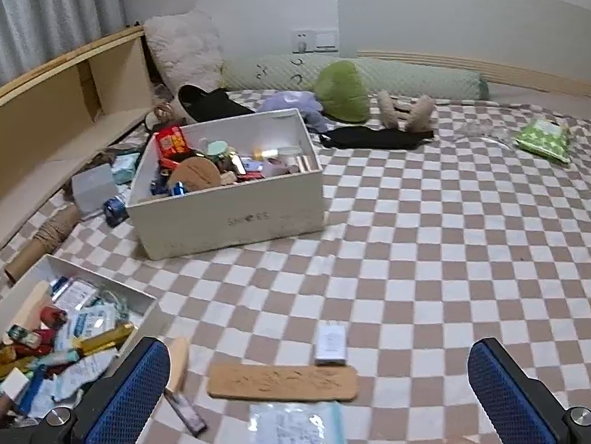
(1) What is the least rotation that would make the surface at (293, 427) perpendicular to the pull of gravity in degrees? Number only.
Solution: 3
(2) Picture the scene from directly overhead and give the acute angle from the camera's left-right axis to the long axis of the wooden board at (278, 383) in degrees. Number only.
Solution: 5
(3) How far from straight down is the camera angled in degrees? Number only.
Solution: 53
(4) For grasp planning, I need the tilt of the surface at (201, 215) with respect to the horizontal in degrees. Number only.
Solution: 88
